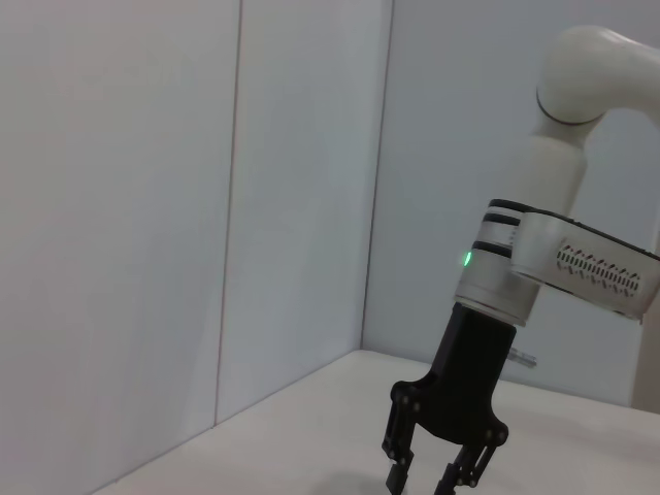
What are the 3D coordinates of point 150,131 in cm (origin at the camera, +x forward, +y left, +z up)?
(50.1, 13.7, 9.5)

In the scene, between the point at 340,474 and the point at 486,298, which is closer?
the point at 486,298

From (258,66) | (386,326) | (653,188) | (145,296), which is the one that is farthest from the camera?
(386,326)

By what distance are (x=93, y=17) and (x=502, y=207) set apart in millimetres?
318

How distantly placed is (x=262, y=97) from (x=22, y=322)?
32.8 centimetres

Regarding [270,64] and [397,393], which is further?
[270,64]

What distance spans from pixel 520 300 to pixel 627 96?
15.7cm

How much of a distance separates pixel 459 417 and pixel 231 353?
0.910ft

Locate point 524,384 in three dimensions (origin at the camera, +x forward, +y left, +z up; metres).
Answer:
(0.879, -0.280, -0.186)

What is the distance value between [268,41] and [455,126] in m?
0.34

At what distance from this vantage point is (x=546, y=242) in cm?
42.3

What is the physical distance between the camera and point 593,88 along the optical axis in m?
0.43

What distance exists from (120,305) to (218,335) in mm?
147

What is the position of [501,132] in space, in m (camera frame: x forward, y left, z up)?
(0.847, -0.240, 0.159)

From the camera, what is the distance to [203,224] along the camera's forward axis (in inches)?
22.76

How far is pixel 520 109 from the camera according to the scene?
0.83 meters

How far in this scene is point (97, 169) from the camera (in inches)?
18.05

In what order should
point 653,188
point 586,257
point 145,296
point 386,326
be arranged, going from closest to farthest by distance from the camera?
1. point 586,257
2. point 145,296
3. point 653,188
4. point 386,326

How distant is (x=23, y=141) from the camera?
0.40m

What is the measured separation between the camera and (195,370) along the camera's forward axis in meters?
0.61

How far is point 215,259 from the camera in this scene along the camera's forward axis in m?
0.60

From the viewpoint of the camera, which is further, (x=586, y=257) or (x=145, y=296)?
(x=145, y=296)

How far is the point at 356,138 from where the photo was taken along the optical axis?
852 mm
